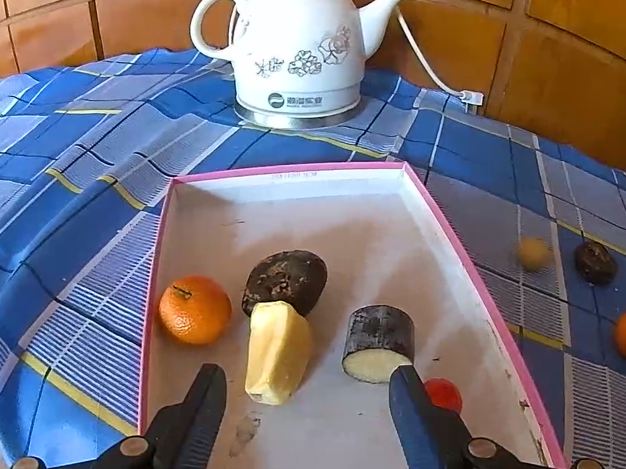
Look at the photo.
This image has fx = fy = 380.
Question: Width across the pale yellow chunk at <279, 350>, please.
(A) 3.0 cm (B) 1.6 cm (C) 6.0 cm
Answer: A

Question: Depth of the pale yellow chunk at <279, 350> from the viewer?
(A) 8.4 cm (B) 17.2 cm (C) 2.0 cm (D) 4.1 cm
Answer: B

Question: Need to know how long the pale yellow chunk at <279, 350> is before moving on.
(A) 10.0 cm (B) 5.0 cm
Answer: B

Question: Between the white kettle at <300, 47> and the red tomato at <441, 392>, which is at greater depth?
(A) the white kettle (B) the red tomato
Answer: A

